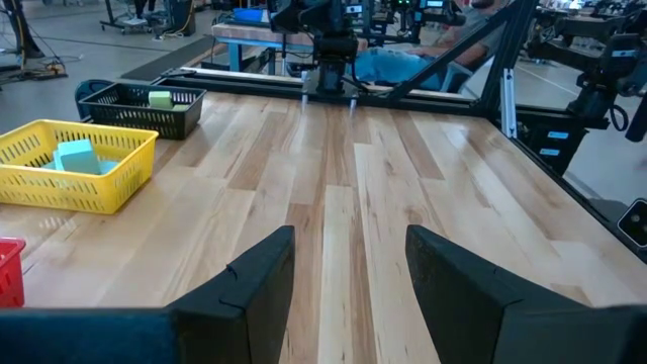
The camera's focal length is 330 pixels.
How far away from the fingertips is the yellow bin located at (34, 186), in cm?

About 37.1 centimetres straight-line.

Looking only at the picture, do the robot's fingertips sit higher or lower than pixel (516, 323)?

The robot's fingertips are higher in the picture.

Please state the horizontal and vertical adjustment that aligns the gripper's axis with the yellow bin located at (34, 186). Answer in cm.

You'd move 30.3 centimetres left and 5.7 centimetres down.

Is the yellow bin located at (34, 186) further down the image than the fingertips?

No.

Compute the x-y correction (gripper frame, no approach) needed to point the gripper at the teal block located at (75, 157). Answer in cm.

Go 27.1 centimetres left and 3.3 centimetres down.

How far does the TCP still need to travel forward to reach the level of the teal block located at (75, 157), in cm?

About 22.9 centimetres.

